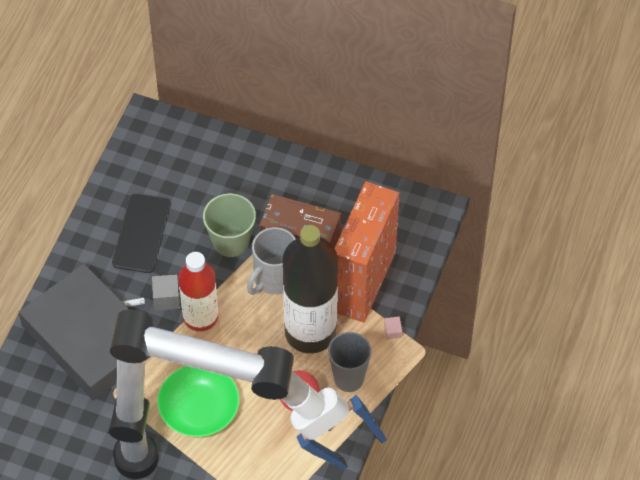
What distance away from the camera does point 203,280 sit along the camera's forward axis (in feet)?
11.00

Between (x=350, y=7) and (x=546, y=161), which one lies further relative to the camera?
(x=546, y=161)

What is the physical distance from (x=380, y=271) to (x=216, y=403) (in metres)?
0.35

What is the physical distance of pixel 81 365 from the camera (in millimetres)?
3379

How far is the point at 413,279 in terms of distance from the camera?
3526mm

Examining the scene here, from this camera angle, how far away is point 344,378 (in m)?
3.36

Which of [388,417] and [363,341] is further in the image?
[388,417]

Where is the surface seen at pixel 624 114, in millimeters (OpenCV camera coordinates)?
(688, -283, 4661)

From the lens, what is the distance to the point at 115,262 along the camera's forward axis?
353.3cm

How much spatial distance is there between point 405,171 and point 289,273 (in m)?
0.63

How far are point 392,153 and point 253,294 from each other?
474mm

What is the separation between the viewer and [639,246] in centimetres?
447.8

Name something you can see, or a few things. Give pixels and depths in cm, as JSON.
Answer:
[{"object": "mug", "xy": [269, 261], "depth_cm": 353.9}, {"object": "block", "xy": [393, 328], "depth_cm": 345.2}]

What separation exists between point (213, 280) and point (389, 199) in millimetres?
317

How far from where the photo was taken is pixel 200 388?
11.187ft

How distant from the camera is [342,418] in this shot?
309.5 cm

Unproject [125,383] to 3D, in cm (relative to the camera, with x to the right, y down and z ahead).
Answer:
(-28.9, 21.4, 307.2)
